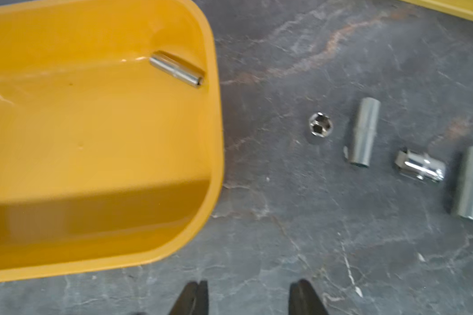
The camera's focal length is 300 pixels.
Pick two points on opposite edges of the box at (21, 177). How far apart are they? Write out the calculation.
Actual size ≈ 17.1 cm
Opposite edges: (1, 7), (34, 276)
Size in pixels = √((34 - 1)² + (276 - 7)²) = 271 px
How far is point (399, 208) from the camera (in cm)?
21.8
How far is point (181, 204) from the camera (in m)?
0.227
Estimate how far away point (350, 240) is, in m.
0.214
